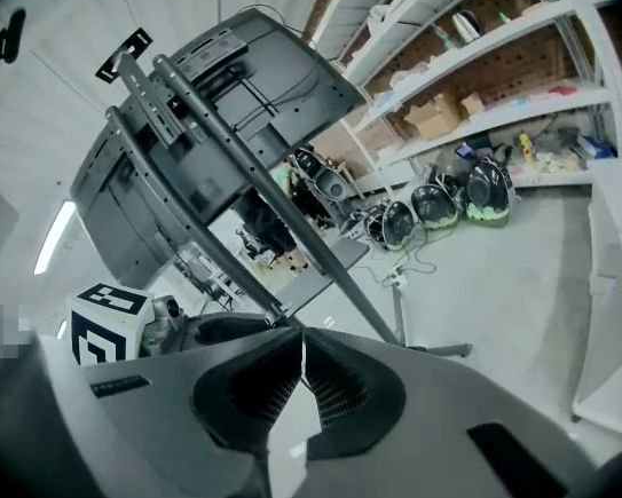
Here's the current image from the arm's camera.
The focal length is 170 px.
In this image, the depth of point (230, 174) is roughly 430 mm.
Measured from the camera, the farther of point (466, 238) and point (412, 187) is point (412, 187).
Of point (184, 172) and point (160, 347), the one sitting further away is point (184, 172).
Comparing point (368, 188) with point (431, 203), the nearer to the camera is point (431, 203).
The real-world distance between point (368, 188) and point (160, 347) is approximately 3325 mm.
